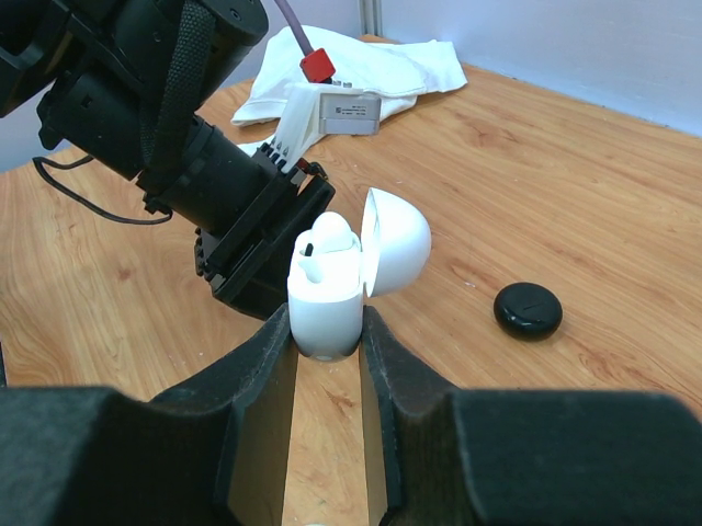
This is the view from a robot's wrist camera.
(1) distance from camera to pixel 270,91?
Solution: 596 mm
(2) distance from camera to pixel 621,158?
Solution: 468 mm
(3) distance from camera to pixel 21,369?
Solution: 353 mm
(4) distance from camera to pixel 124,171?
Solution: 231 mm
(5) distance from camera to pixel 593,150?
Solution: 484 mm
(6) distance from camera to pixel 267,254?
Solution: 259 mm
(7) I want to know how far pixel 124,171 is from pixel 270,91.
Solution: 411 mm
(8) What's the camera's distance to pixel 416,56?
Solution: 675 mm
